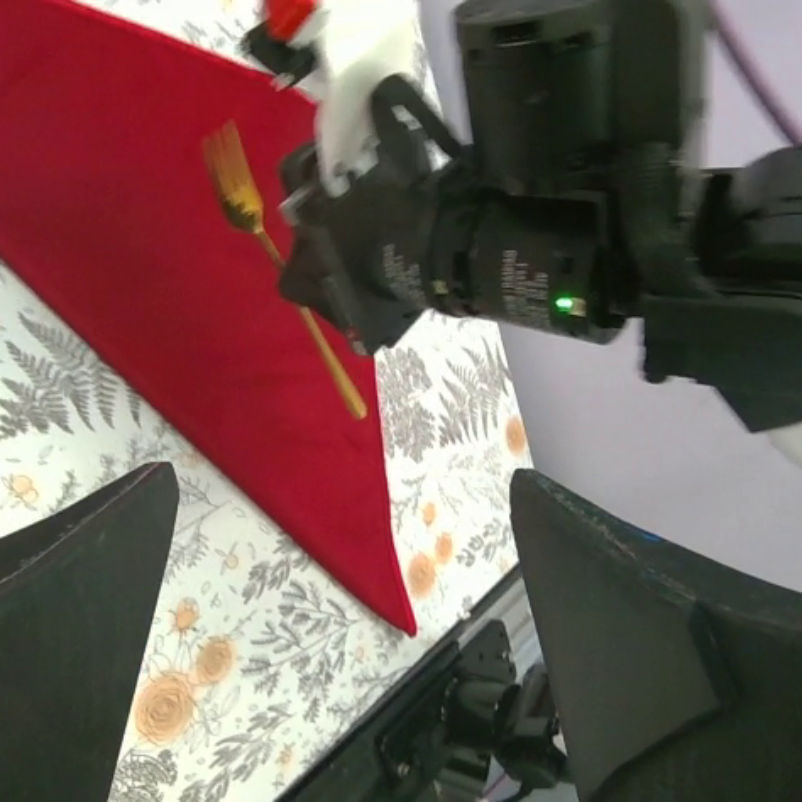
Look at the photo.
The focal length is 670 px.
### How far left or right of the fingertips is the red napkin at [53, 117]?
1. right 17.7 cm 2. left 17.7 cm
2

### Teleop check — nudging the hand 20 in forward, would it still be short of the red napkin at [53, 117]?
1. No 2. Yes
1

